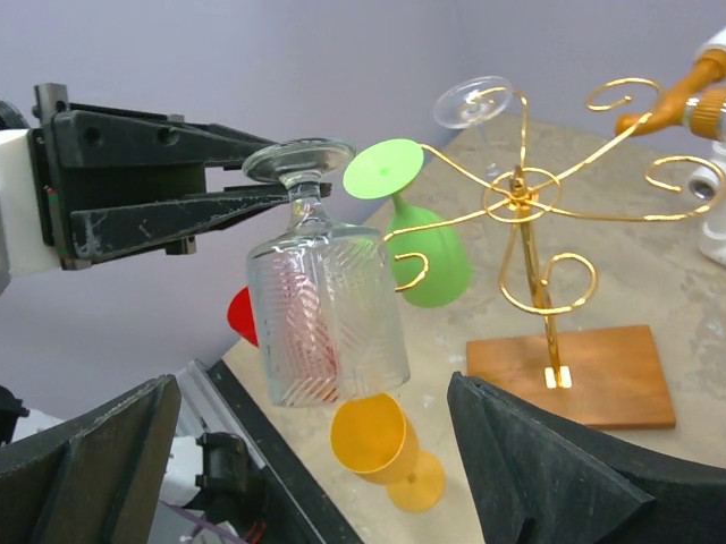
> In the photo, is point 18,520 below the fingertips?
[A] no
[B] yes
[B]
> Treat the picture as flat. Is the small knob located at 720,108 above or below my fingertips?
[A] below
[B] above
[B]
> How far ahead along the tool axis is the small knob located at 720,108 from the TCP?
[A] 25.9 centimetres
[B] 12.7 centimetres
[A]
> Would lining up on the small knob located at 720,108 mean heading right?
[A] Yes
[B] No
[A]
